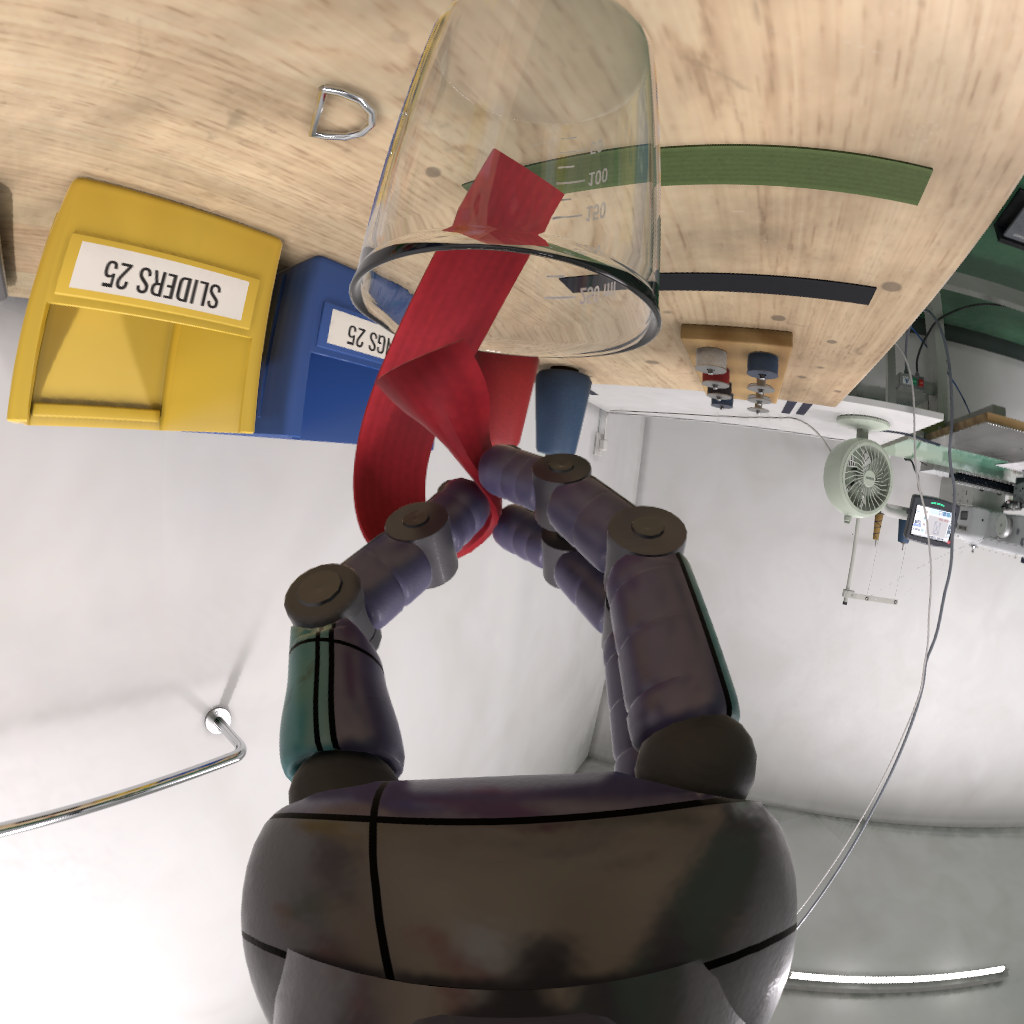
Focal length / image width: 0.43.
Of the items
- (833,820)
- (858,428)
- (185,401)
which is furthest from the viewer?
(833,820)

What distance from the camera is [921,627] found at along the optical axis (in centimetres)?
146.8

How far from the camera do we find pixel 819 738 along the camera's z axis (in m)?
1.724

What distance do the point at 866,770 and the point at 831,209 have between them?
8.996 feet

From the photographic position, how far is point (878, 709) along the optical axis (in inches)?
61.59

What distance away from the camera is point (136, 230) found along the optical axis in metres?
0.134

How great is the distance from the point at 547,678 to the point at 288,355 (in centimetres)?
150.5

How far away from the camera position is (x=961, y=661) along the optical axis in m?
1.324

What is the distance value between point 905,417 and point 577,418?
0.860m

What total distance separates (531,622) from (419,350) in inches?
50.62

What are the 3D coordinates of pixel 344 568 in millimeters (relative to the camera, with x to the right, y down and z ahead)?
(-28, 9, 69)

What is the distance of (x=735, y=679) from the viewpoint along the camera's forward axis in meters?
1.975

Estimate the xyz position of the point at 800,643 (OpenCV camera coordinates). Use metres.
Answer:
(1.423, 0.649, 1.808)

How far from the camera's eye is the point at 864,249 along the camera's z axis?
13.9 cm

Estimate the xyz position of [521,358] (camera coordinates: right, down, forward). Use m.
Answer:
(0.010, -0.155, 0.430)

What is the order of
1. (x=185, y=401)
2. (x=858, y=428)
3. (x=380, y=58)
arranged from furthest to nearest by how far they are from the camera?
(x=858, y=428) → (x=185, y=401) → (x=380, y=58)

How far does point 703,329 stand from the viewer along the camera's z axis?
302mm

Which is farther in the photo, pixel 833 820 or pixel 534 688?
pixel 833 820

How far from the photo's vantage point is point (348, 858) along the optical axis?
2.6cm

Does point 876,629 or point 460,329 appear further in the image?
point 876,629

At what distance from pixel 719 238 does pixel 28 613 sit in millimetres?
670

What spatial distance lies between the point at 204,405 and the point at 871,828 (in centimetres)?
312.4

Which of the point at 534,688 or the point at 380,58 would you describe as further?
the point at 534,688
